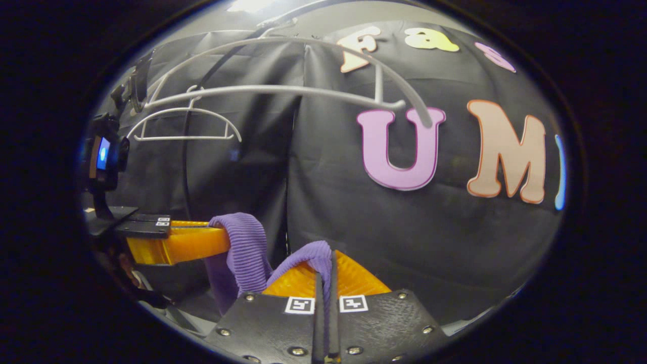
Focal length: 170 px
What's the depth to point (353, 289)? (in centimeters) approximately 7.3 centimeters
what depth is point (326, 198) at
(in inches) approximately 25.3 inches
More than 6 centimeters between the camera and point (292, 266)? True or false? true
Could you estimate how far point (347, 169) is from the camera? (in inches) approximately 22.8 inches
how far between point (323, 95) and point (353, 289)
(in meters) approximately 0.165 meters
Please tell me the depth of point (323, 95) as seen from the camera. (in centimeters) approximately 12.0 centimeters
